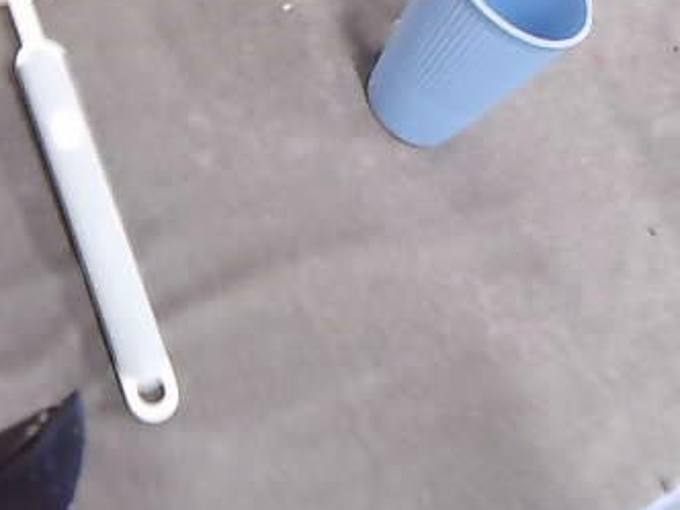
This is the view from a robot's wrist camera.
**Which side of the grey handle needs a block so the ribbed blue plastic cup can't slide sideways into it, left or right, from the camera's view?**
right

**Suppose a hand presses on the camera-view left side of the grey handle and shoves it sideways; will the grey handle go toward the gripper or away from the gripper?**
toward the gripper

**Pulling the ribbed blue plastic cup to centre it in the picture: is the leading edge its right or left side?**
left

